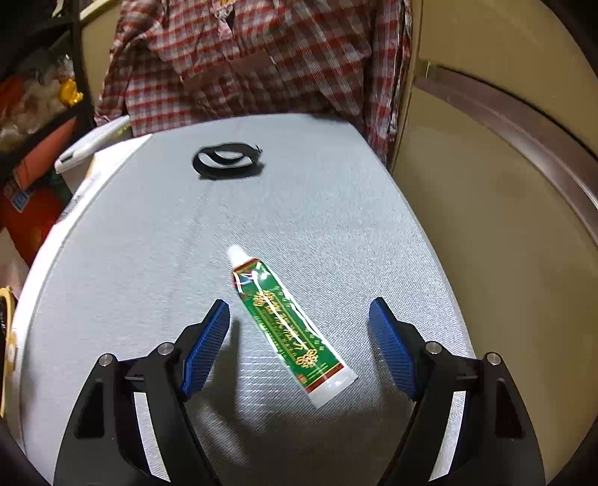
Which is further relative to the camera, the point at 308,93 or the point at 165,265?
the point at 308,93

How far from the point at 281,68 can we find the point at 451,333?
47.4 centimetres

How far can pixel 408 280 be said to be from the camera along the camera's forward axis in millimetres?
150

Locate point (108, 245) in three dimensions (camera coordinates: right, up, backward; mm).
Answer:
(-187, 0, -169)

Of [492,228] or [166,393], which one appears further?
[492,228]

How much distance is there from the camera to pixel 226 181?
0.754 feet

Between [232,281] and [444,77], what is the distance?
0.259m

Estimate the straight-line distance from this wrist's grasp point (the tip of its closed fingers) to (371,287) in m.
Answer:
0.052

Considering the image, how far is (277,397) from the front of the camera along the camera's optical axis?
10.2 cm

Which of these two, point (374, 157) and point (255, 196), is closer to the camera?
point (255, 196)

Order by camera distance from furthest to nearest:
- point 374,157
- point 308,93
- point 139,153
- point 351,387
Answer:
point 308,93, point 139,153, point 374,157, point 351,387

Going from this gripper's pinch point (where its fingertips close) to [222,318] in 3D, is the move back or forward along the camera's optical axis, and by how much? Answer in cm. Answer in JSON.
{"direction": "back", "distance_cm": 2.3}

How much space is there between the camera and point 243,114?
50.4 centimetres

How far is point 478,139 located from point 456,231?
0.268 feet

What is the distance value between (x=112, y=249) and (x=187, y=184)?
0.109 metres

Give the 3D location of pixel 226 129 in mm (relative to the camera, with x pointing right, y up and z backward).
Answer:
(-122, 195, -338)

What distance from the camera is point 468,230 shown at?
0.494 ft

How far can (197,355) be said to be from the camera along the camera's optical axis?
0.241ft

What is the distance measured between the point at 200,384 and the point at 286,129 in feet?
1.151

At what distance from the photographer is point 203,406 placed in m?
0.095

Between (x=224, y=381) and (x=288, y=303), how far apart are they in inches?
2.35

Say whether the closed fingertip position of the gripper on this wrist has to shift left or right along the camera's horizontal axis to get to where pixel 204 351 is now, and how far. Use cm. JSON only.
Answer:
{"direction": "left", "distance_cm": 3.9}

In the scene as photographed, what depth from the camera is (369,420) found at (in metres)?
0.092

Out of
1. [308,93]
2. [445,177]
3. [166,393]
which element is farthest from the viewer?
[308,93]

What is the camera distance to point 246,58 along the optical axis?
1.133 feet

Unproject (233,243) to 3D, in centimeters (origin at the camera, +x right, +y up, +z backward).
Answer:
(-5.1, 0.2, -17.3)

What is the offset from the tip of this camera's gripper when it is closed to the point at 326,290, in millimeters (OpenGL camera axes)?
(16, 7, -18)
